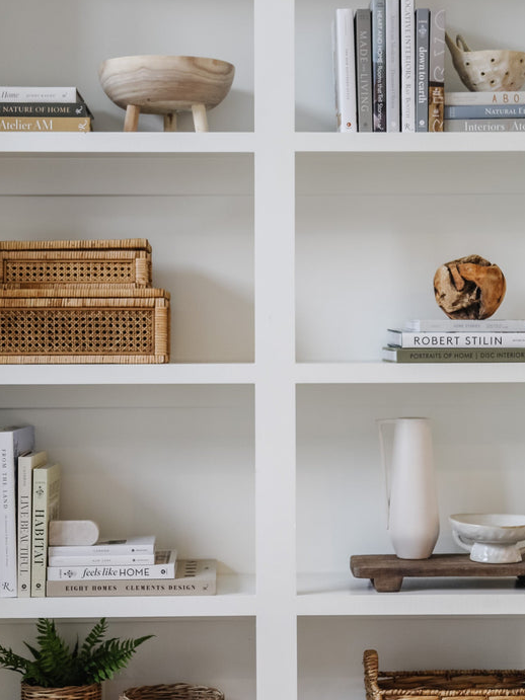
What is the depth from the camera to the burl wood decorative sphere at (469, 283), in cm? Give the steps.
Edge pixels: (433, 287), (506, 287)
True size across the view ≈ 16.0 cm
Size in pixels = 506 − 433 = 73 px
Focal length ≈ 1120 px
Distance = focal length × true size / size in pixels = 1120 × 16.0 / 73 = 245.5 cm
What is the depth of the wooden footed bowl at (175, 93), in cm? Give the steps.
Edge pixels: (99, 80), (233, 82)
True size across the view ≈ 28.4 cm
Size in pixels = √((233 − 99)² + (82 − 80)²) = 134 px
Distance = focal length × true size / size in pixels = 1120 × 28.4 / 134 = 237.4 cm
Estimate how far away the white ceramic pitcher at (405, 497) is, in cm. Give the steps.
Edge pixels: (404, 418), (416, 560)
True size across the view ≈ 31.3 cm
Size in pixels = √((416 − 404)² + (560 − 418)²) = 143 px
Distance = focal length × true size / size in pixels = 1120 × 31.3 / 143 = 245.1 cm
